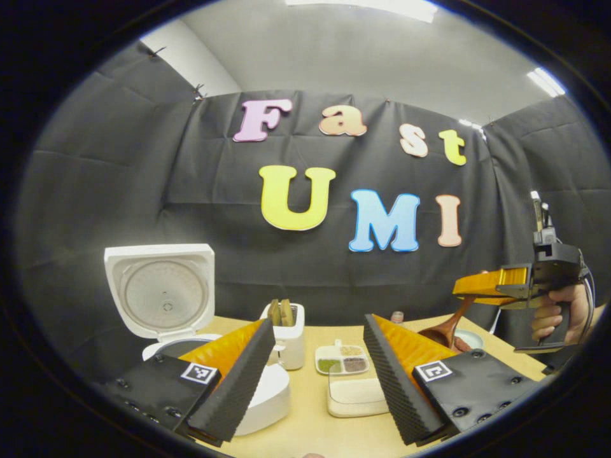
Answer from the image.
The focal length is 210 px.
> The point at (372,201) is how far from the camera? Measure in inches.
37.3 inches
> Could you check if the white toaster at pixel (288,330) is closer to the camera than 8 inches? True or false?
False
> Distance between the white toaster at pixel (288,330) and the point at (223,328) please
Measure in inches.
17.3 inches
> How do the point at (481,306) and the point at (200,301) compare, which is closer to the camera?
The point at (200,301)
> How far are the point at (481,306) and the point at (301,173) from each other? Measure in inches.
47.8 inches
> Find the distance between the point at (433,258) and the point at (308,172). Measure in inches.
33.1 inches
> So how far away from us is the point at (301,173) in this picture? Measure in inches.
37.9 inches
